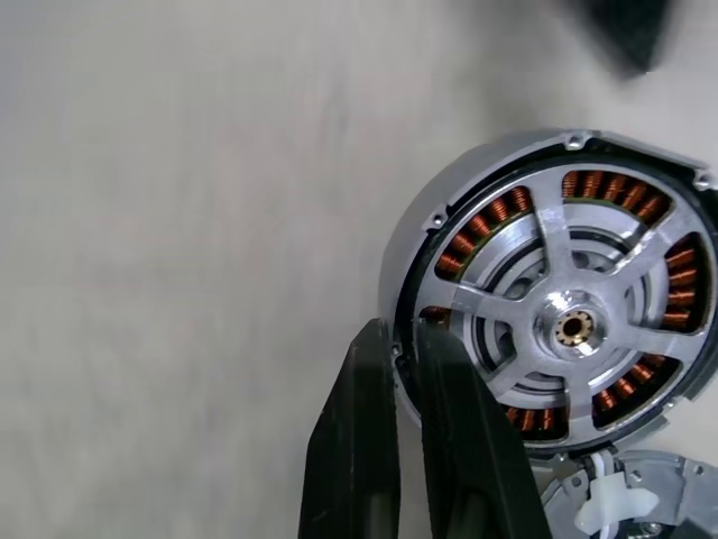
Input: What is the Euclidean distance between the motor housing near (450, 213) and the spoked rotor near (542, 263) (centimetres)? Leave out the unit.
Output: 2.3
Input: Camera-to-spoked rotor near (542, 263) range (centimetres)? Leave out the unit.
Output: 9.6
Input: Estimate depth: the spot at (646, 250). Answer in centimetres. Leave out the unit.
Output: 9.3
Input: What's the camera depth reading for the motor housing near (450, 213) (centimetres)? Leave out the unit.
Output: 9.4
